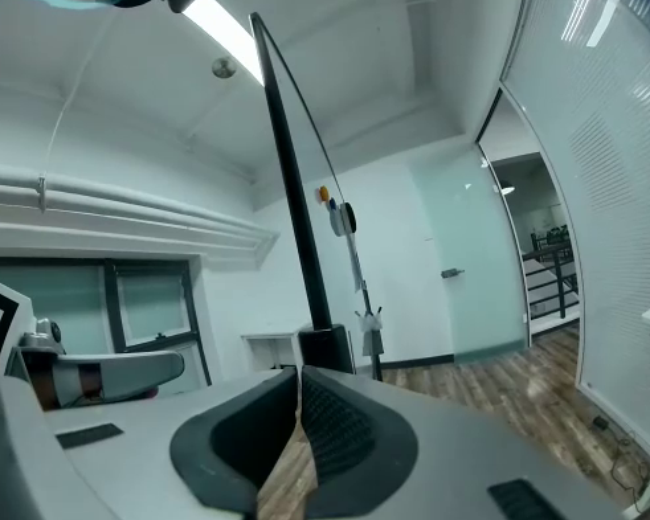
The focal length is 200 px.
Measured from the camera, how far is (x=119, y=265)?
1371 mm

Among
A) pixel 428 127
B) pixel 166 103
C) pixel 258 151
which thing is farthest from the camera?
pixel 258 151

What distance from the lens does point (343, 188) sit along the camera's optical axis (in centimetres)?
251.2

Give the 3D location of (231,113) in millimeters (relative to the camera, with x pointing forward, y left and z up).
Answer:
(1959, 1087, 1817)

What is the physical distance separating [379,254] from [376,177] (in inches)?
37.14

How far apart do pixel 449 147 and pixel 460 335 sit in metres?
2.14

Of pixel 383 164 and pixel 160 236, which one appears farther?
pixel 383 164

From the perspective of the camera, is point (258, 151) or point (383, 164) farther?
point (258, 151)

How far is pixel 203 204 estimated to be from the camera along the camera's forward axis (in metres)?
2.16

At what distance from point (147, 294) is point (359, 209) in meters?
2.62

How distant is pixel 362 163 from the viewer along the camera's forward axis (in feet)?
8.18

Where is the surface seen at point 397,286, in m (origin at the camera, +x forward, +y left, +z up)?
(2.239, -0.836, -0.297)

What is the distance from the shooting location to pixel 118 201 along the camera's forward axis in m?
1.00

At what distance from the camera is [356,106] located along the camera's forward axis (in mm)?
2483

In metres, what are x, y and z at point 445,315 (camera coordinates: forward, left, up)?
(2.031, -1.344, -0.597)

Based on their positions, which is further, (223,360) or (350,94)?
(350,94)

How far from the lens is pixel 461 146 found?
1.99 meters

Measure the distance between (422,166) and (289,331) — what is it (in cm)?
246.0

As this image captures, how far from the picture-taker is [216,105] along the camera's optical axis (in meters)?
1.71

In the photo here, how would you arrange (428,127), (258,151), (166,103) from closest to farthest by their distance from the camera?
(166,103) → (428,127) → (258,151)

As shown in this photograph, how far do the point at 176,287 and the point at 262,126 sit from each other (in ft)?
7.80

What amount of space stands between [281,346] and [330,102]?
11.524 ft

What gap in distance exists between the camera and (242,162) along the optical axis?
2.86 metres
